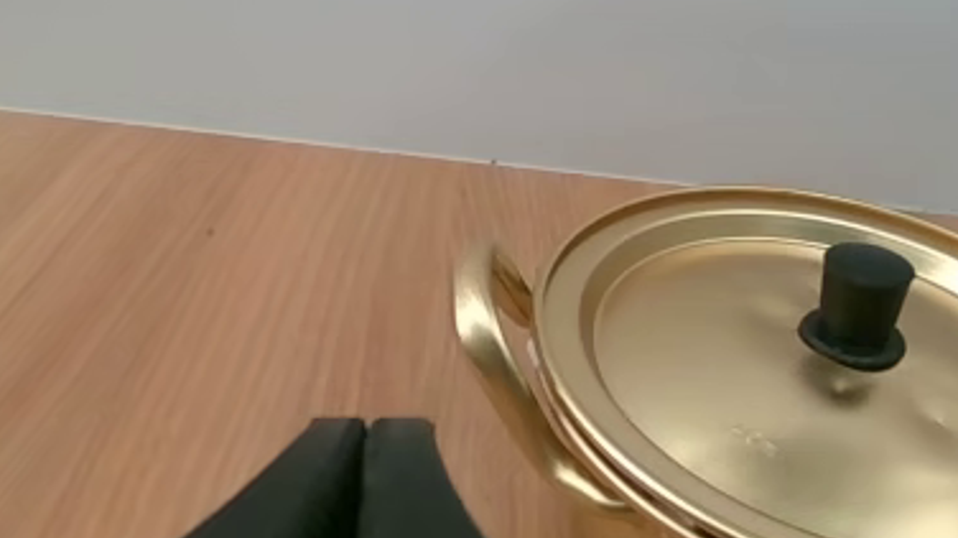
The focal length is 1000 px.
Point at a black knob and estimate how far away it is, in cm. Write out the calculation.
Pixel: (849, 330)
Edges: (844, 362), (885, 247)
Size in pixels = sqrt((885 - 844)^2 + (362 - 247)^2) = 122 px
Physical size ≈ 3.2 cm
Distance from the camera = focal length * physical size / size in pixels = 1000 * 3.2 / 122 = 26.2 cm
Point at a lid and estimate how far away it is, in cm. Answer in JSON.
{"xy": [910, 424], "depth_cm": 24.1}
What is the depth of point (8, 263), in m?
0.39
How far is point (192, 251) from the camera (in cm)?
40.9
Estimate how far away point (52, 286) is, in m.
0.38
